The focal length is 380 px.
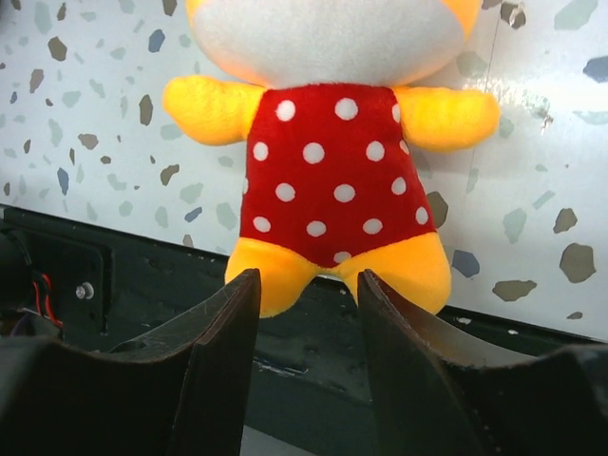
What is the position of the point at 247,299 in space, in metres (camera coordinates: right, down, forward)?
(-0.021, 0.022, 0.125)

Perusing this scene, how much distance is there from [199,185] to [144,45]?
0.338 feet

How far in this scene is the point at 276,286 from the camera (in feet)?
0.530

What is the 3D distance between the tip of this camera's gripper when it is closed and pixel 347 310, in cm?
7.8

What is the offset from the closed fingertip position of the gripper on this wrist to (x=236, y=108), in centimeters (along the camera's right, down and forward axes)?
(-3.0, -6.9, 0.3)

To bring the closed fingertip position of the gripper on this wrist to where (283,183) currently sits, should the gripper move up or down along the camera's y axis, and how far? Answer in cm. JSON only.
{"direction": "up", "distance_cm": 3.8}

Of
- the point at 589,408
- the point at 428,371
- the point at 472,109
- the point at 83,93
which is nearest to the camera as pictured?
the point at 589,408

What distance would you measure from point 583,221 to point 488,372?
0.559 feet

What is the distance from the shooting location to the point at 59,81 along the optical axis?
0.933 ft

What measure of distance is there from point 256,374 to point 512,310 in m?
0.159

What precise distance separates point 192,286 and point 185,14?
0.178 m

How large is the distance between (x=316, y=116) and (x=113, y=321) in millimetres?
244

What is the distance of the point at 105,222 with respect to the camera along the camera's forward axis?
0.938ft

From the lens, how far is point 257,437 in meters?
0.252

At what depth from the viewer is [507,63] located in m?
0.176

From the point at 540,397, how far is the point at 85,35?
339mm

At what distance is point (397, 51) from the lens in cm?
13.1

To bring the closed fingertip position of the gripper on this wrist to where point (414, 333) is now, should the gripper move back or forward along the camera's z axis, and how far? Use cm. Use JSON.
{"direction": "back", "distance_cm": 6.5}

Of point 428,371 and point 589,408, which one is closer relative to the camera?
point 589,408

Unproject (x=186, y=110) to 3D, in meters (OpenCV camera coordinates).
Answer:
(-0.051, -0.050, 0.150)

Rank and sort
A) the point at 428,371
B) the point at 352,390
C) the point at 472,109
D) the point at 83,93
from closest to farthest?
1. the point at 428,371
2. the point at 472,109
3. the point at 352,390
4. the point at 83,93

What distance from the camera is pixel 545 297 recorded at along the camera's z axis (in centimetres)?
18.3

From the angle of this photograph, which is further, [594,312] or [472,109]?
[594,312]

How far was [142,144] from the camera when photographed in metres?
0.263

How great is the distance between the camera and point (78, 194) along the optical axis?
0.293 m

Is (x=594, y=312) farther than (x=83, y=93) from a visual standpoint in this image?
No

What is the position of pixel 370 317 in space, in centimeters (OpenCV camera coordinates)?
(2.0, 2.9, 12.8)
